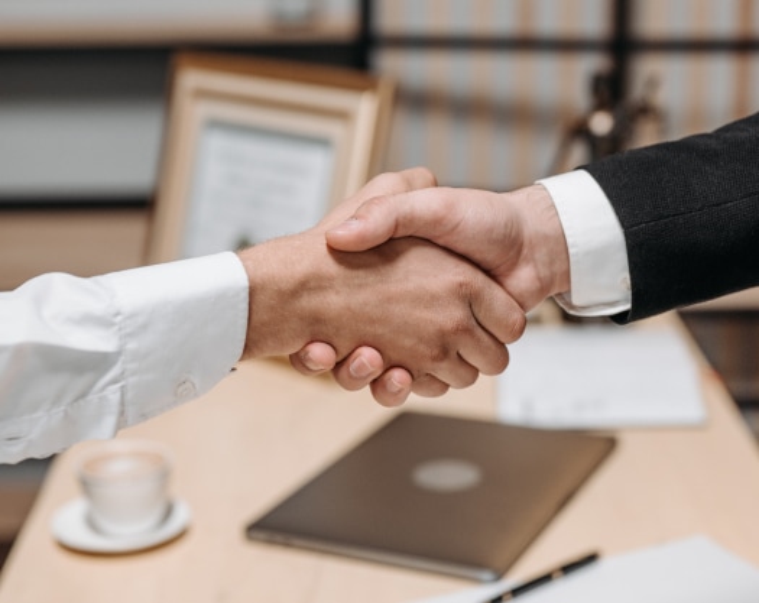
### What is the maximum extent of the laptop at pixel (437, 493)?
Estimated 0.32 metres.

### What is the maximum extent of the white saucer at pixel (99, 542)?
Estimated 0.11 metres.

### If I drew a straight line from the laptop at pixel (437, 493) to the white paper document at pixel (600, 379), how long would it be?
Estimated: 0.34 metres.

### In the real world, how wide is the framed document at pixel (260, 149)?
0.31 metres or so.

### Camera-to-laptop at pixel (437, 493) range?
Its depth is about 1.57 metres.

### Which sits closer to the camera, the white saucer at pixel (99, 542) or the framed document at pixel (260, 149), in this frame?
The nearer one is the white saucer.

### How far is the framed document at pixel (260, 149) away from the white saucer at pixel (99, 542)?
0.70 metres or so.

